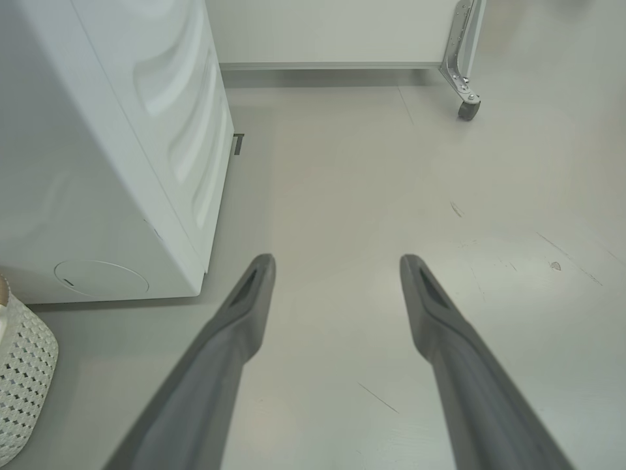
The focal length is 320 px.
The spot at pixel (498, 189) — depth (centimeters)? Reply in plain English. That's 64.9 centimetres.
am i right that the basket at (19, 365) is further from camera than the caster wheel at (468, 108) No.
what is distance of the spot at pixel (88, 232) to the camera
Report lengths in centimeters. Reply in plain English. I'd estimate 33.8 centimetres.
Depth estimate for the spot at pixel (180, 235), please. Report lengths in centimeters. Reply in plain English. The spot at pixel (180, 235) sits about 40.7 centimetres away.
Find the distance between the spot at pixel (613, 35) and the camera. Report lengths in centimeters. Reply in plain English. Looks like 132.8 centimetres.
Depth estimate for the spot at pixel (95, 405), please. Report lengths in centimeters. Reply in plain English. Around 38.8 centimetres.
Give the 3D distance separating the caster wheel at (468, 108) and the basket at (19, 365). Report lengths in centimeters. Reply in plain English. Estimated: 96.6 centimetres.
